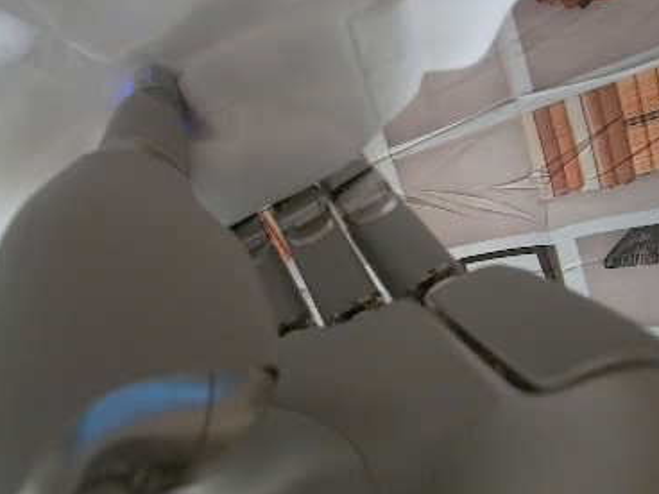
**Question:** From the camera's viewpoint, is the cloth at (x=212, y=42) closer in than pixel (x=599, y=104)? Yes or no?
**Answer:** Yes.

